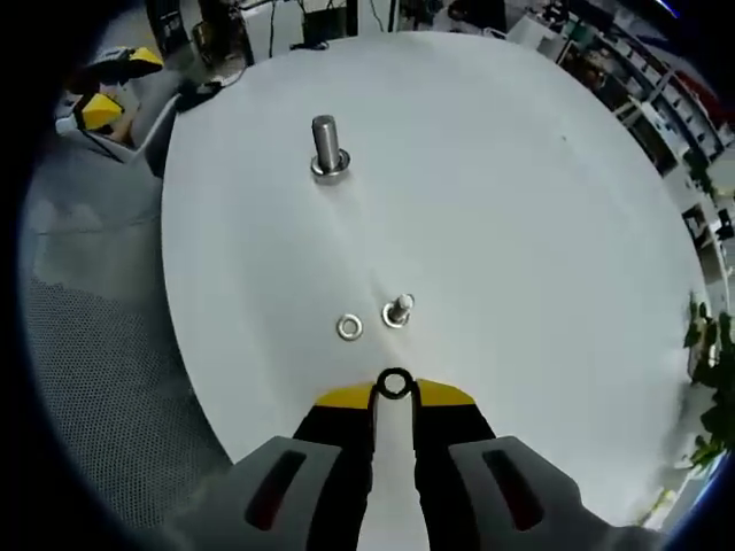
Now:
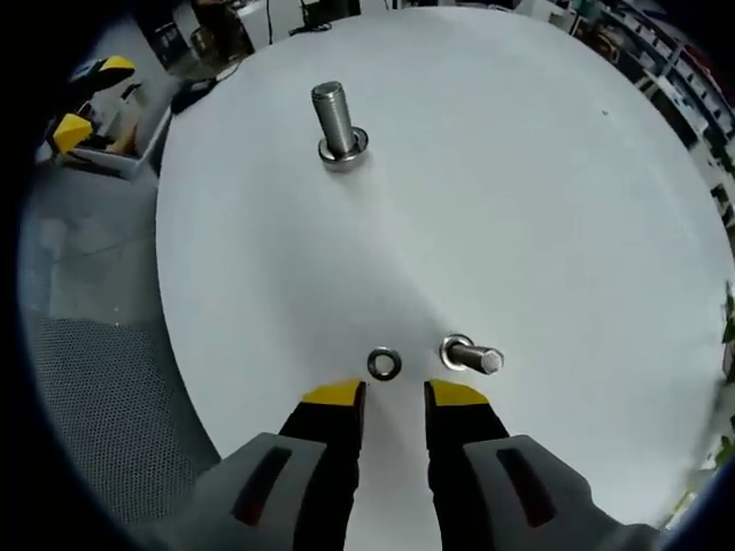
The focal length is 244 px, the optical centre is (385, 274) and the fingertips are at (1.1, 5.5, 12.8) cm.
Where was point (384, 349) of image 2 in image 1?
[350, 317]
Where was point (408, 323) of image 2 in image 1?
[374, 308]
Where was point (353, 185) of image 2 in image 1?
[336, 196]
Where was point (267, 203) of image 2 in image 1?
[265, 204]
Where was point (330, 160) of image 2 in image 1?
[319, 173]
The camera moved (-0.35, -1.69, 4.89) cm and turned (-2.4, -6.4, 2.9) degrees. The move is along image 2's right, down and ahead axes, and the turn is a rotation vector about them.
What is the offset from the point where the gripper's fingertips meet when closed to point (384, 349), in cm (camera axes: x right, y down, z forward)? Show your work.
In image 1: (350, 317)
Lens distortion: small
With the camera's turn undone = (350, 317) rotated by (2.4, 6.4, -2.9) degrees = (380, 307)
Disparity in y = 307 - 349 = -42 px
Pixels from centre = 307 - 274 = 33 px
Depth = (focal length × move down - pixels from centre × move ahead) / disparity = (244 × (-1.69) - 33 × 4.89) / (-42) = (-412.36 - 161.37) / (-42) = -573.73 / (-42) = 13.7 cm
Right of the camera = (x - centre x) × depth / focal length = (384 - 385) × 13.7 / 244 = -0.1 cm
Down from the camera = (y - centre y) × depth / focal length = (349 - 274) × 13.7 / 244 = 4.2 cm
From the fingertips = (right, down, depth) - fingertips = (-0.1, 4.2, 13.7) - (1.1, 5.5, 12.8) = (-1.2, -1.3, 0.9) cm
If I closed now, would that point be between the fingertips? maybe
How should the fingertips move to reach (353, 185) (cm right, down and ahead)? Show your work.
In image 1: (336, 196)
Lens distortion: small
With the camera's turn undone = (336, 196) rotated by (2.4, 6.4, -2.9) degrees = (359, 188)
Disparity in x = 359 - 353 = 6 px, too small to triangulate
Estimated depth ≈ 16.0 cm
Right of the camera ≈ -2.3 cm
Down from the camera ≈ -6.2 cm
From the fingertips = (right, down, depth) - fingertips = (-2.3, -6.2, 16.0) - (1.1, 5.5, 12.8) = (-3.4, -11.7, 3.2) cm
If I closed now, would that point be between the fingertips? no
